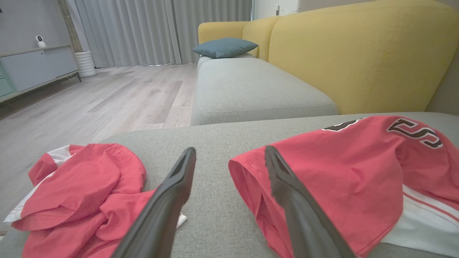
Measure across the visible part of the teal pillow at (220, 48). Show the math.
Actual size ≈ 63.3 cm
Opposite edges: (193, 51), (257, 44)
Apparent size = √((257 − 193)² + (51 − 44)²) = 64 px
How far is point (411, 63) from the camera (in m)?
0.522
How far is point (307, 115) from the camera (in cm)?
63.8
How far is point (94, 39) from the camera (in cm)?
310.4
